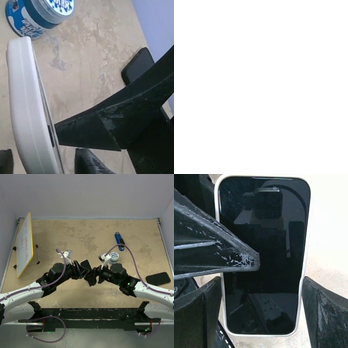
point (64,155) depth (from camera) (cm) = 35.6
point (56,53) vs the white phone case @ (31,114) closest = white phone case @ (31,114)
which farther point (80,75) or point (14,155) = point (80,75)
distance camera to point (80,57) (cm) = 44.9
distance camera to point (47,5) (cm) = 30.9
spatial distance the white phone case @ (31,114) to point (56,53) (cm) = 32.2
